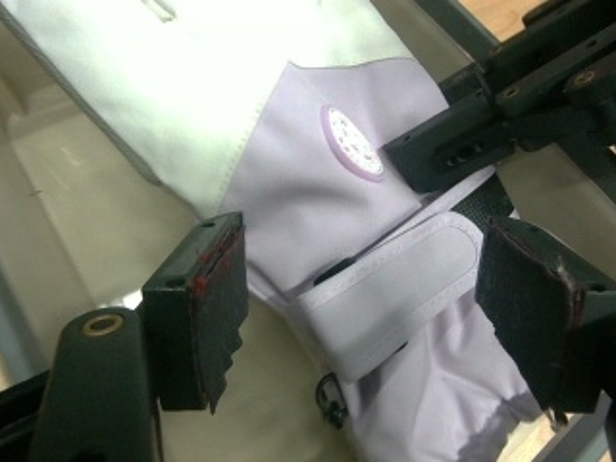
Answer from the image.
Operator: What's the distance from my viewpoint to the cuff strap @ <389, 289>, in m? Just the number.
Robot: 0.126
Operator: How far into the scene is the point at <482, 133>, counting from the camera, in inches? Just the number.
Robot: 5.2
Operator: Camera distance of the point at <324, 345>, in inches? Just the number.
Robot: 4.7
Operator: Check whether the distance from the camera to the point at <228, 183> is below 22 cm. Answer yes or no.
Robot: yes
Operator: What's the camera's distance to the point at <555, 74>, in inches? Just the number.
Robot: 4.4
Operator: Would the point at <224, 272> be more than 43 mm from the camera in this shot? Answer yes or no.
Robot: yes
